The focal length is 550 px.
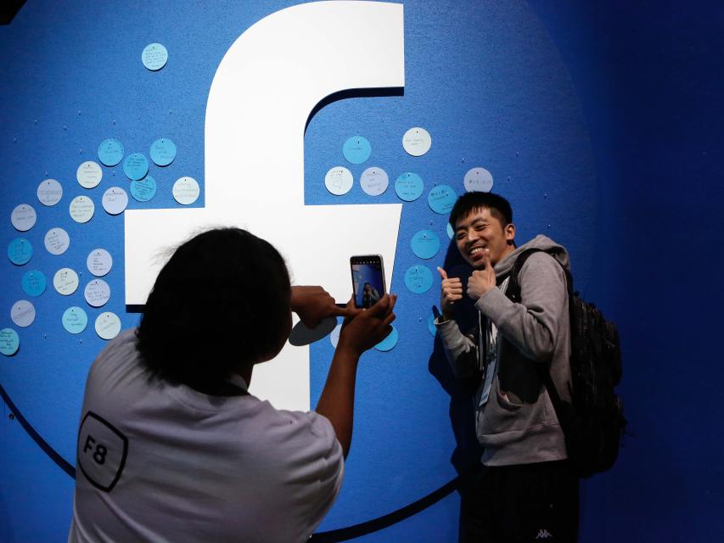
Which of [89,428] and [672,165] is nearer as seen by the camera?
[89,428]

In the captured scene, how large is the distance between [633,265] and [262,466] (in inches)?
62.9

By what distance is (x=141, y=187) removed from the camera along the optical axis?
2057 mm

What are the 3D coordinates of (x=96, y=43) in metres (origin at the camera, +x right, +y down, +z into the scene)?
(-1.01, -0.87, 2.10)

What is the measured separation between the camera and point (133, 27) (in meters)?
2.07

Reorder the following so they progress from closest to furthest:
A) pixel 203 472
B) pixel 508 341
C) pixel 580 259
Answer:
pixel 203 472, pixel 508 341, pixel 580 259

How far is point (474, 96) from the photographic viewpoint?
1924mm

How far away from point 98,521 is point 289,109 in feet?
4.91

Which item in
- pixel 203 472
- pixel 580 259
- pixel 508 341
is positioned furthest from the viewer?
pixel 580 259

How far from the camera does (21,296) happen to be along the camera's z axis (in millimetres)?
2134

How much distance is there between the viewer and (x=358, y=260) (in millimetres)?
1504

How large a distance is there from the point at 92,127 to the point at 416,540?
6.31 feet

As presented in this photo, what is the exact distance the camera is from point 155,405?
2.55 feet

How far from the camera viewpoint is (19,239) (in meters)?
2.14

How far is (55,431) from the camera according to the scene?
209 centimetres

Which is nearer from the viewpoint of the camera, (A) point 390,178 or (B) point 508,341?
(B) point 508,341

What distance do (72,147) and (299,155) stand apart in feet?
2.95

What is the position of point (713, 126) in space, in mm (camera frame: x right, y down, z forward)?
(1207, -497, 1904)

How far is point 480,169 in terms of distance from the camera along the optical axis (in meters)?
1.92

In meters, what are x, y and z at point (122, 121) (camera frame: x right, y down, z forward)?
(-0.90, -0.56, 2.07)

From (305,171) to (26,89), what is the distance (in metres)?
1.17

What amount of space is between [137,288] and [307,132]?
84 centimetres

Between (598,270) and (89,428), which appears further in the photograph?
(598,270)
